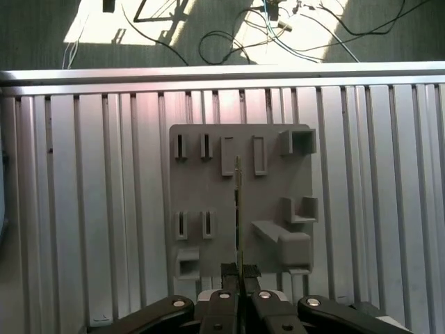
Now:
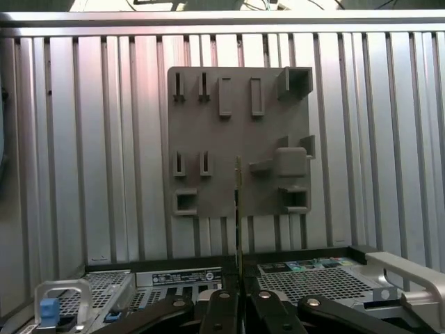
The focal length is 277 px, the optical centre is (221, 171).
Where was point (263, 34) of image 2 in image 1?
[266, 88]
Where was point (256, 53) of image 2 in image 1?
[259, 107]
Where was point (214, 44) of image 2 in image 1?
[216, 99]
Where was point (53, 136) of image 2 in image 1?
[55, 195]
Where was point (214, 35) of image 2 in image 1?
[216, 90]
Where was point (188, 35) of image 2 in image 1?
[190, 90]
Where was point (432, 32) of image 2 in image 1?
[435, 84]
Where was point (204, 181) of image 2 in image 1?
[206, 241]
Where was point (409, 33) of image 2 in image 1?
[412, 85]
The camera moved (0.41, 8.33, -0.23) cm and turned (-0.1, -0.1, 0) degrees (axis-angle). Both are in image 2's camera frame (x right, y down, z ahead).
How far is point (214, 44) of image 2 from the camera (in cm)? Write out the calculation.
Same point in image 1: (216, 99)
Lens distortion: small
Without the rotation = (216, 99) rotated by (0.1, 0.1, 0) degrees = (216, 98)
Disparity in y = 98 - 44 = 54 px
Pixels from centre = 98 - 171 = -73 px
Depth = (focal length * move down - pixels from centre * move ahead) / disparity = (277 * 8.33 - (-73) * (-0.23)) / 54 = (2307.41 - 16.79) / 54 = 2290.62 / 54 = 42.4 cm
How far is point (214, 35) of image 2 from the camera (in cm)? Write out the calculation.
Same point in image 1: (216, 90)
Lens distortion: small
Without the rotation = (216, 90) rotated by (0.1, 0.1, 0) degrees = (216, 89)
Disparity in y = 89 - 35 = 54 px
Pixels from centre = 89 - 171 = -82 px
Depth = (focal length * move down - pixels from centre * move ahead) / disparity = (277 * 8.33 - (-82) * (-0.23)) / 54 = (2307.41 - 18.86) / 54 = 2288.55 / 54 = 42.4 cm
